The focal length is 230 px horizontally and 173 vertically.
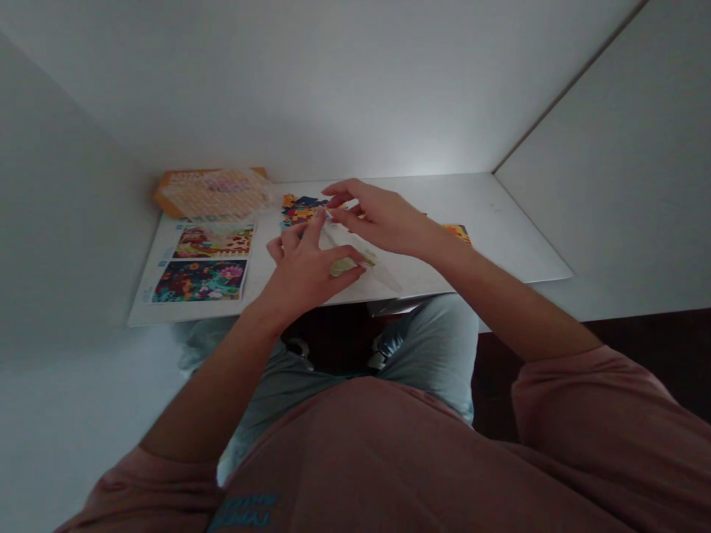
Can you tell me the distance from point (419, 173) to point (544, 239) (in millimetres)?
374

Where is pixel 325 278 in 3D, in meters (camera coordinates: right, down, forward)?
(-0.035, 0.018, 0.260)

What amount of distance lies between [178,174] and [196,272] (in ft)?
1.04

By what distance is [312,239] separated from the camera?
282 millimetres

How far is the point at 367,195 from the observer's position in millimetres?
238

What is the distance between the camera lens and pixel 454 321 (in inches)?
20.42

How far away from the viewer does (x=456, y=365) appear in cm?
48.5

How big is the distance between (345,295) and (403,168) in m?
0.46

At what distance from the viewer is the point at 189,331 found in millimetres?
500

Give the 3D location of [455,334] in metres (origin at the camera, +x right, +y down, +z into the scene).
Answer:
(0.216, 0.193, 0.504)

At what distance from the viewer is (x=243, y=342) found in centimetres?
23.6

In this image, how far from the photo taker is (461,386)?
18.92 inches

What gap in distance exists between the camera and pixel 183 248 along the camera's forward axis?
484 mm

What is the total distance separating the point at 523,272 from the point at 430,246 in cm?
43.1

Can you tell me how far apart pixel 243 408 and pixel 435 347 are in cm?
39.1

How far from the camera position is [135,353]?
1.204 feet

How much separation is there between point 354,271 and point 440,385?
0.39 metres

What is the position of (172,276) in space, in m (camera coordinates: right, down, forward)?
(-0.363, 0.025, 0.446)
